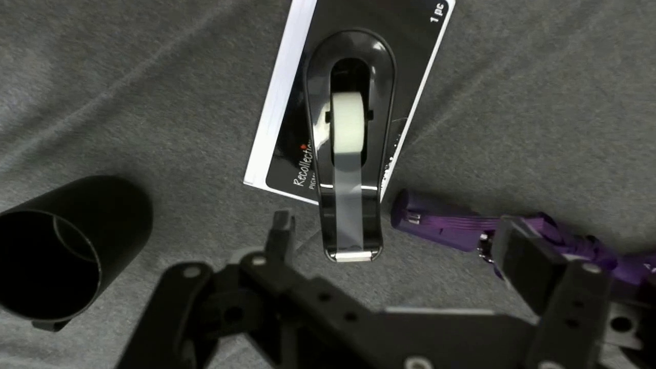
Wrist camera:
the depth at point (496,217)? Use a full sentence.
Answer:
Point (496,217) lies at roughly 34.1 cm from the camera.
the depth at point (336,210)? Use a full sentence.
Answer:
Point (336,210) lies at roughly 27.2 cm from the camera.
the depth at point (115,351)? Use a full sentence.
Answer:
Point (115,351) lies at roughly 38.8 cm from the camera.
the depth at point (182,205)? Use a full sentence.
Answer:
Point (182,205) lies at roughly 34.9 cm from the camera.
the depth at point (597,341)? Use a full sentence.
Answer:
Point (597,341) lies at roughly 8.0 cm from the camera.
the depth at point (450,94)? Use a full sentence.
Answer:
Point (450,94) lies at roughly 33.6 cm from the camera.
